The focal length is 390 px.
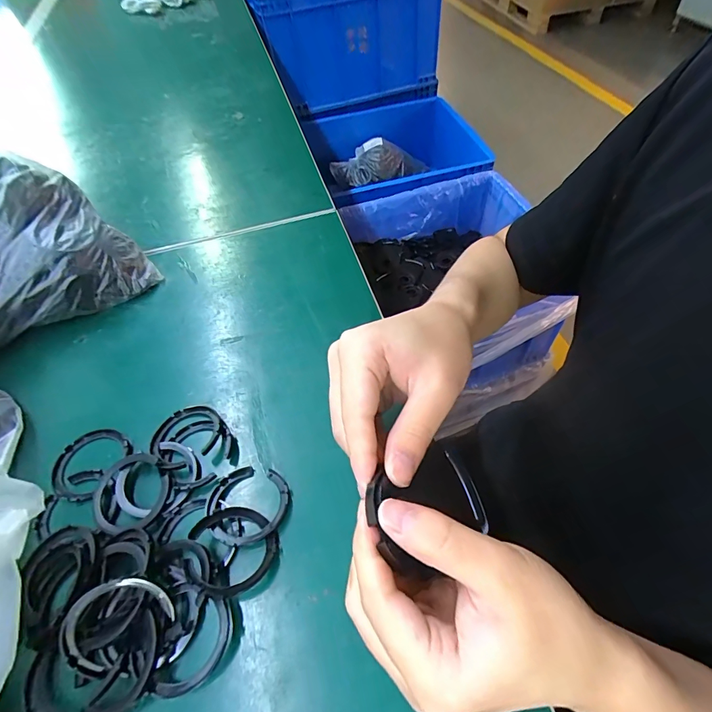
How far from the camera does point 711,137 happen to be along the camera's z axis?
0.196 meters

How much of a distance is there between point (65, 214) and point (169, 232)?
0.091 metres

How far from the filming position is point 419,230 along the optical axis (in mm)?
999

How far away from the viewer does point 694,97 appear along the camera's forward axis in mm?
207

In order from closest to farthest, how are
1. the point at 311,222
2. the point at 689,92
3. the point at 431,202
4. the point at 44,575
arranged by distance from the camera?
the point at 689,92 → the point at 44,575 → the point at 311,222 → the point at 431,202

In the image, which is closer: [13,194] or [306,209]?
[13,194]

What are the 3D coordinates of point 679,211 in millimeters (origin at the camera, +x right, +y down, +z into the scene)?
(177, -79, 201)

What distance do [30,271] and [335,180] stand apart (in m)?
1.026

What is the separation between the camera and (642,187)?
0.229 metres

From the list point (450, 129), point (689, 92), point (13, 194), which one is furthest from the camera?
point (450, 129)

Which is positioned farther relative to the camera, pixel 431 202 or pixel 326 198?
pixel 431 202

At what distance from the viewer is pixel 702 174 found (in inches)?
7.72

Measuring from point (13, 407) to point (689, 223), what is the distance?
1.510 ft

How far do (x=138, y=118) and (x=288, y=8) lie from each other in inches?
27.09

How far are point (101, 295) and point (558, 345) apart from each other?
35.59 inches

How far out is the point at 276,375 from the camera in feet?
1.040

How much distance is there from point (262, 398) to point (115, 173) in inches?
15.65

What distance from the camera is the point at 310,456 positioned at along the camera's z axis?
27.5 centimetres

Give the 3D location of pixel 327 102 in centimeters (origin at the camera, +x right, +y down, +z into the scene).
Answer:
(-8.1, -76.3, 118.7)

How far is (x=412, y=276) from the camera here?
896mm

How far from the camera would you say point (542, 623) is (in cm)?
14.7

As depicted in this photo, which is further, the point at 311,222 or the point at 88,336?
the point at 311,222

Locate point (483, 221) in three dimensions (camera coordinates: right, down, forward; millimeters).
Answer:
(332, -347, 984)
